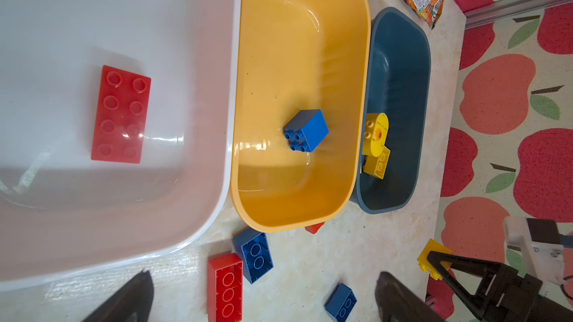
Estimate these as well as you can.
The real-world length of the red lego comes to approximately 6.3 centimeters.
